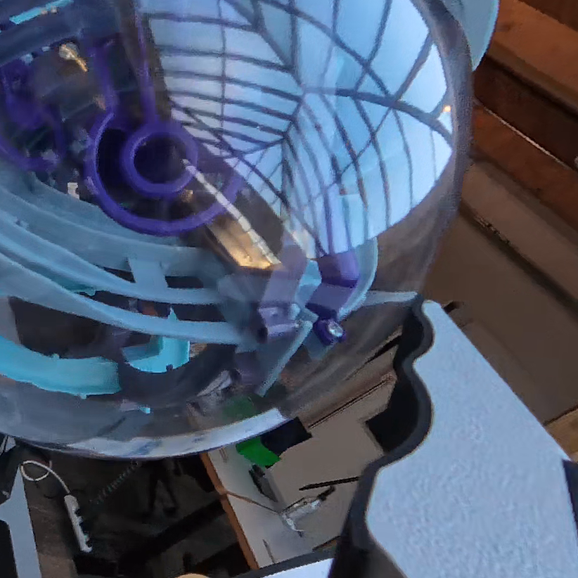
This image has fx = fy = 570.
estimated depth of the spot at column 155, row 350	10.6cm
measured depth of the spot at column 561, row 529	8.0cm
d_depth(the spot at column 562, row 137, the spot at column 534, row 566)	466.6cm
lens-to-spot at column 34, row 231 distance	8.9cm
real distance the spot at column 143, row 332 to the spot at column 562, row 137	508.1cm
